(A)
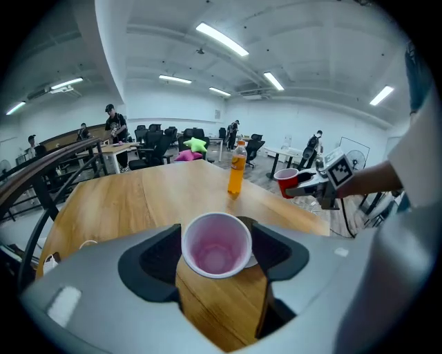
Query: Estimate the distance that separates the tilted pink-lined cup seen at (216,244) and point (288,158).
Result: 17.0 feet.
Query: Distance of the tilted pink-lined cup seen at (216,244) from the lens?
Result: 0.4 feet.
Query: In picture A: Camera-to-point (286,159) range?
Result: 13.5 feet.
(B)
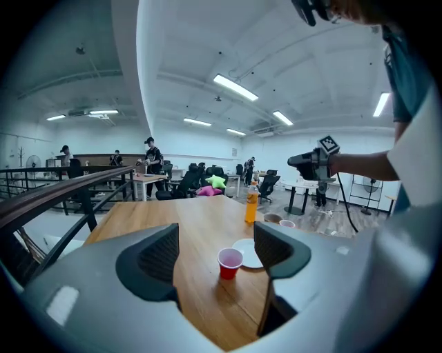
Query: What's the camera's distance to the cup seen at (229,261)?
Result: 0.8 feet.
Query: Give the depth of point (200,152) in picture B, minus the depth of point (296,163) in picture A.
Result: 6.1 feet.
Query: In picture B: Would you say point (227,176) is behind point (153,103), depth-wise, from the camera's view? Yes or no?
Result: No.
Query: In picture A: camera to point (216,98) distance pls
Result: 17.6 feet.
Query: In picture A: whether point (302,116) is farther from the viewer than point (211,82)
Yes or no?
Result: No.
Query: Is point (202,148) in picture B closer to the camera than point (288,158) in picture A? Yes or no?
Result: No.
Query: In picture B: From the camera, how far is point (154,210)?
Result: 2.0 feet.
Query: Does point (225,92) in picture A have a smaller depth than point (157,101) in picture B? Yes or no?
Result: No.
